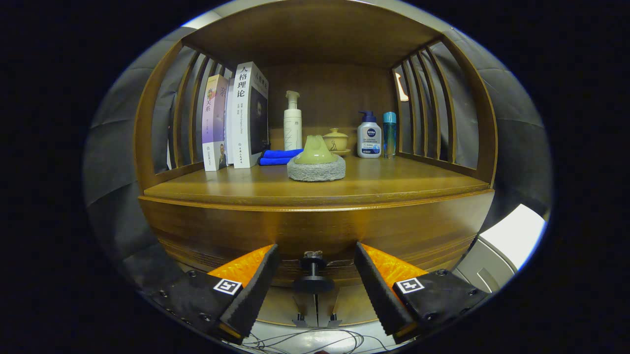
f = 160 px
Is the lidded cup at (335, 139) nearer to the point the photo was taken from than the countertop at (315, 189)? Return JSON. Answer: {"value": false}
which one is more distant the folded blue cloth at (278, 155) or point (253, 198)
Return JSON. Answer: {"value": "folded blue cloth at (278, 155)"}
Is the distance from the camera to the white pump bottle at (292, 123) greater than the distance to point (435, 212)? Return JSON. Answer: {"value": true}
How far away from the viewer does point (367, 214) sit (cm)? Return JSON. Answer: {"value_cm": 13.1}
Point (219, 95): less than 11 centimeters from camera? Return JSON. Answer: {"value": false}
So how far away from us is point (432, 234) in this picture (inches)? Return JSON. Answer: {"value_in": 5.5}
